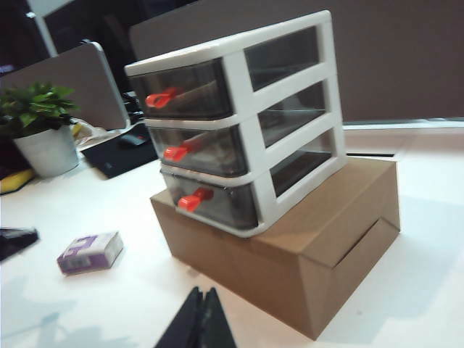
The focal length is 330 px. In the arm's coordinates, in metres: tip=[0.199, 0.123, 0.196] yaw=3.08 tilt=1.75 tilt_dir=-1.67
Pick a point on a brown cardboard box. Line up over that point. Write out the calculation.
Brown cardboard box: at (299, 270)
Spot straight below the gripper: below the picture
Offset right in the picture ≈ 0.034 m
Offset up in the picture ≈ 0.143 m
Picture right, in the arm's axes = (cos(yaw), sin(yaw)) = (cos(3.08), sin(3.08)) = (-0.998, 0.062)
Picture up, in the arm's axes = (-sin(yaw), cos(yaw)) = (-0.062, -0.998)
Move = offset right * picture right + offset up * picture up = 0.034 * (-0.998, 0.062) + 0.143 * (-0.062, -0.998) = (-0.043, -0.141) m
Goal = tip + move = (0.199, 0.123) + (-0.043, -0.141) = (0.156, -0.018) m
Length of the move = sqrt((-0.043)^2 + (-0.141)^2) = 0.147 m
Lined up to begin with (within 0.02 m)? 0.147 >= 0.02, so no
